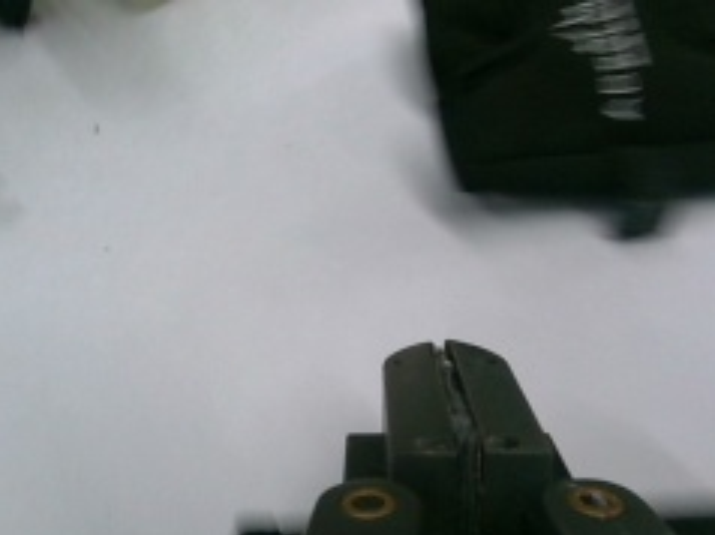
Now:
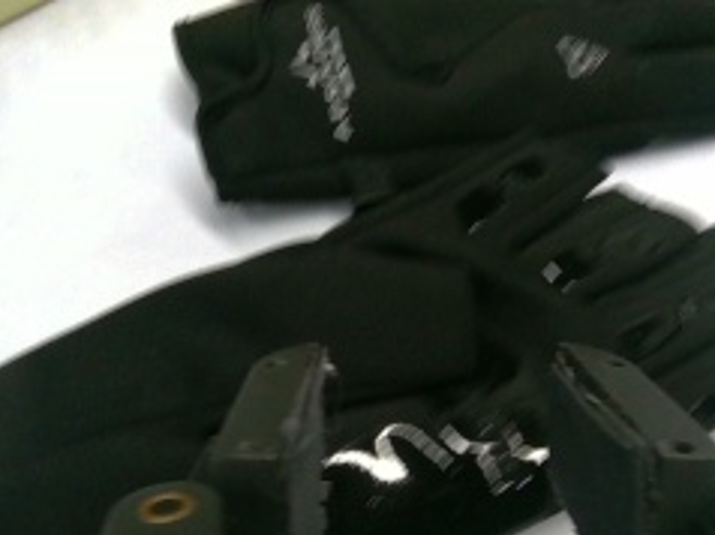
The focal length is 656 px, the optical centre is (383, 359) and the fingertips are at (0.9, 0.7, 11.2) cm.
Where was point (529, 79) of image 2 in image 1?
out of view
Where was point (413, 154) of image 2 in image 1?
[709, 148]
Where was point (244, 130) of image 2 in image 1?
[500, 107]
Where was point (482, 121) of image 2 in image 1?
out of view
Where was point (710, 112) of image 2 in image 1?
out of view
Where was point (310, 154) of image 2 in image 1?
[576, 139]
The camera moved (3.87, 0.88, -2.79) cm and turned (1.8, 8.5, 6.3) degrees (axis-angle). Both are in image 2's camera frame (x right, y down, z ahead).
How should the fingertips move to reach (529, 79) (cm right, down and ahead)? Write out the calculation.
Match in image 1: out of view, so can't triangulate
Depth by eye ≈ 19.8 cm
Right of the camera = (x − centre x) × depth / focal length = (529 − 383) × 19.8 / 656 = 4.4 cm
Down from the camera = (y − centre y) × depth / focal length = (79 − 359) × 19.8 / 656 = -8.5 cm
From the fingertips = (right, down, depth) − fingertips = (4.4, -8.5, 19.8) − (0.9, 0.7, 11.2) = (3.5, -9.2, 8.6) cm
Would the fingertips close on that exact spot? no
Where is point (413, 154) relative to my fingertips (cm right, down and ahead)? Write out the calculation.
Match in image 1: (709, 148)
Lens distortion: small
With the camera's turn undone = (709, 148) rotated by (-1.8, -8.5, -6.3) degrees = (571, 155)
Shift in x = 571 − 413 = 158 px
Pixels from centre = 571 − 383 = 188 px
Depth = (focal length × move right − pixels from centre × move ahead) / shift = (656 × 3.87 − 188 × (-2.79)) / 158 = (2538.72 − (-524.52)) / 158 = 3063.24 / 158 = 19.4 cm
Right of the camera = (x − centre x) × depth / focal length = (413 − 383) × 19.4 / 656 = 0.9 cm
Down from the camera = (y − centre y) × depth / focal length = (154 − 359) × 19.4 / 656 = -6.1 cm
From the fingertips = (right, down, depth) − fingertips = (0.9, -6.1, 19.4) − (0.9, 0.7, 11.2) = (0.0, -6.8, 8.2) cm
Would the fingertips close on that exact spot? no
